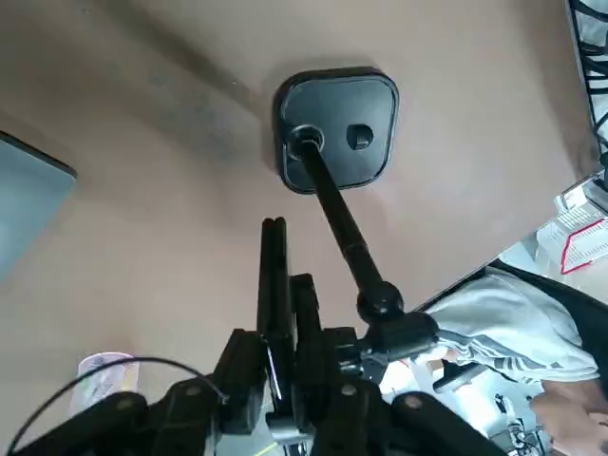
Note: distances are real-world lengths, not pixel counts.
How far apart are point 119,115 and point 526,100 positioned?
42.5 cm

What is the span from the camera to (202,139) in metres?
0.348

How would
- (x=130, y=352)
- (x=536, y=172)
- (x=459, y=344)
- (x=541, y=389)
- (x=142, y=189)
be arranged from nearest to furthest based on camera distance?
(x=142, y=189) → (x=536, y=172) → (x=130, y=352) → (x=459, y=344) → (x=541, y=389)

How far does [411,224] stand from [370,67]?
0.768ft

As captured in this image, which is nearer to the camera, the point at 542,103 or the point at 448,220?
the point at 542,103

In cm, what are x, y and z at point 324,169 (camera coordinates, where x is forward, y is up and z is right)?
(32.6, 5.5, 1.5)

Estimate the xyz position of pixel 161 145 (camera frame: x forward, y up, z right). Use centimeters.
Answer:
(34.3, 8.1, -13.7)

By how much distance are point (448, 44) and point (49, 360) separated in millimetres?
626

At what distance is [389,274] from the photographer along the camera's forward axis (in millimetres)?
569

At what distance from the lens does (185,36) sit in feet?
0.946

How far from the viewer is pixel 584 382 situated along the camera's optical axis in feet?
2.585

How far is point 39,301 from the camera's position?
430mm

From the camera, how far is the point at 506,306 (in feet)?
2.468

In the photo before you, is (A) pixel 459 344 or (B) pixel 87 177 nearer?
(B) pixel 87 177

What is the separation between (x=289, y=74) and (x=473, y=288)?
0.649 meters

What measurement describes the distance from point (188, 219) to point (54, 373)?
13.41 inches

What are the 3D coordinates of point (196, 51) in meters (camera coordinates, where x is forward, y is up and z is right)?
(0.297, 0.147, -0.090)

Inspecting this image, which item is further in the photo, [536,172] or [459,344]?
[459,344]

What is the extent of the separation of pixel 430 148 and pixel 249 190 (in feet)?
0.701

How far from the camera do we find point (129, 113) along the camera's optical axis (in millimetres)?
316

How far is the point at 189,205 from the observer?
39.5 cm

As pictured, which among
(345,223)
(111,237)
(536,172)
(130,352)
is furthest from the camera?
(130,352)

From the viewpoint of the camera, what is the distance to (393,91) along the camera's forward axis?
0.345 metres
